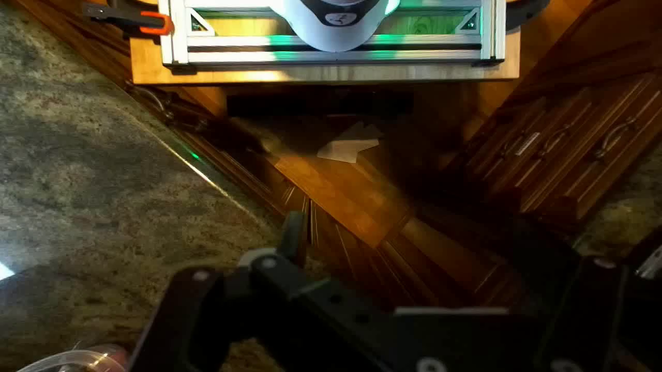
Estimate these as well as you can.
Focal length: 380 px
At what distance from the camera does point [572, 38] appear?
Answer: 112.0 centimeters
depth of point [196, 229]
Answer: 49.8 centimeters
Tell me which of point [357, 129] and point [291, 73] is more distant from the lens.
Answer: point [357, 129]
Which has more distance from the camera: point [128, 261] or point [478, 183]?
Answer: point [478, 183]
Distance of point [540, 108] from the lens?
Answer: 101.4 centimeters
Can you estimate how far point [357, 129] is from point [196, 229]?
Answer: 89.5 centimeters
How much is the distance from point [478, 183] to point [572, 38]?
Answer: 53.0 centimeters
